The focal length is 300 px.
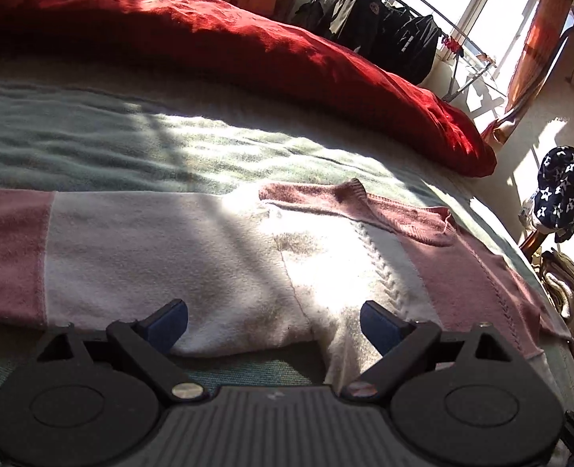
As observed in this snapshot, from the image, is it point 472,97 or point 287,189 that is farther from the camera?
point 472,97

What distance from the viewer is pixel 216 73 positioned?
48.1 cm

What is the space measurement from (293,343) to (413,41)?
1.962 m

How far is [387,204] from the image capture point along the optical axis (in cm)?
39.6

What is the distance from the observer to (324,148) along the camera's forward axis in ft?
1.516

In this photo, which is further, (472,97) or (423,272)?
(472,97)

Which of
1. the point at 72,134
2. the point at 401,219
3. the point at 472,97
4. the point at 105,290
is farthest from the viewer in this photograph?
the point at 472,97

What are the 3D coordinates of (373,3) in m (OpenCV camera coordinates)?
(0.454, -1.155, 1.117)

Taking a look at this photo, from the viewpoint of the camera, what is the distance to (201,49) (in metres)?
0.443

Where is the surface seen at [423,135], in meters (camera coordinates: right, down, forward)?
(0.368, -0.259, 0.704)

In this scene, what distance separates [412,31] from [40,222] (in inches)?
82.40

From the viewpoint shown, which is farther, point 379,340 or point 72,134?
point 72,134

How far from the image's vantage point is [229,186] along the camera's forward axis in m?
0.291

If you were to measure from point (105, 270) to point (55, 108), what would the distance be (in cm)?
26.7

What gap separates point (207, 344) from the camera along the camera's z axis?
0.156m

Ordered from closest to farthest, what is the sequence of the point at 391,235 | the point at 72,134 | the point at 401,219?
1. the point at 72,134
2. the point at 391,235
3. the point at 401,219

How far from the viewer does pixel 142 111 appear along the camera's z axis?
329 mm

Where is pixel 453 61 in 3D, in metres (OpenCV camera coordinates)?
(1.532, -1.555, 2.046)

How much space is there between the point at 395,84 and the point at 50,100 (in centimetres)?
78.8

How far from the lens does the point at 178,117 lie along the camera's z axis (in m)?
0.355

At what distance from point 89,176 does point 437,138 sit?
0.816 meters

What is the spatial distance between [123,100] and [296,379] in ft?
1.276

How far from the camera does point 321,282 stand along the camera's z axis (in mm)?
224
